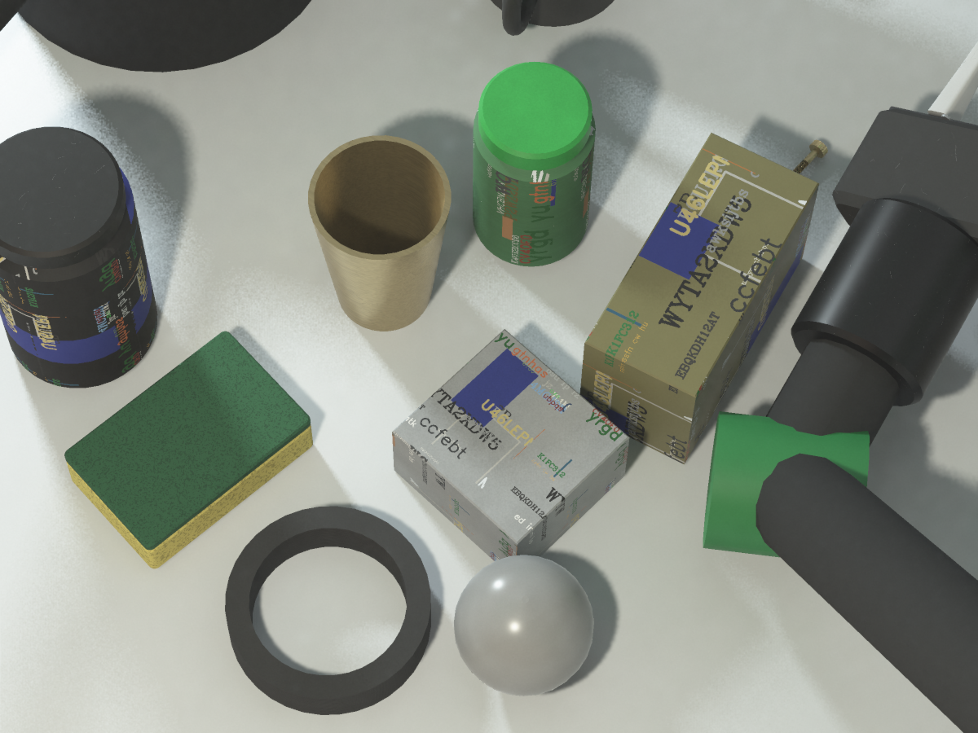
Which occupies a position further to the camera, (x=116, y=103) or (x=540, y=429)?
(x=116, y=103)

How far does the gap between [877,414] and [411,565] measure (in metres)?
0.235

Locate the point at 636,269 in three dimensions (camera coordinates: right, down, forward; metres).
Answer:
(0.072, -0.047, 1.369)

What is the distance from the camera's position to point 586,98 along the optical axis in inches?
54.01

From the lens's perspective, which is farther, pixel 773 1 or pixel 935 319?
pixel 773 1

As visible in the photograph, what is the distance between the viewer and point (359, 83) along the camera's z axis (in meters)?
1.508

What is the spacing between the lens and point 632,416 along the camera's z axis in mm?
1394

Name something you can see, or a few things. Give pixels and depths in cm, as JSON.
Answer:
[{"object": "bolt", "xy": [816, 151], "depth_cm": 148.4}, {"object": "jar", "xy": [532, 164], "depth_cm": 136.3}]

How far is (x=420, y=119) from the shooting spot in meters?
1.498

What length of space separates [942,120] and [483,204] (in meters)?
0.233

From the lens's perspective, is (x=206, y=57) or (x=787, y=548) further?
(x=206, y=57)

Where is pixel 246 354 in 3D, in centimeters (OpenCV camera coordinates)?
(-12.1, -0.6, 140.1)

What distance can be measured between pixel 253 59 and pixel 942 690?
57.4 cm

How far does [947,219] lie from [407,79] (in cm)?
31.8

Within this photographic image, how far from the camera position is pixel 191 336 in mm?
1440

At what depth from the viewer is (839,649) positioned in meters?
1.368

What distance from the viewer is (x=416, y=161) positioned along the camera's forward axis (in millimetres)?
1386

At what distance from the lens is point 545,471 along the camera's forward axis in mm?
1356
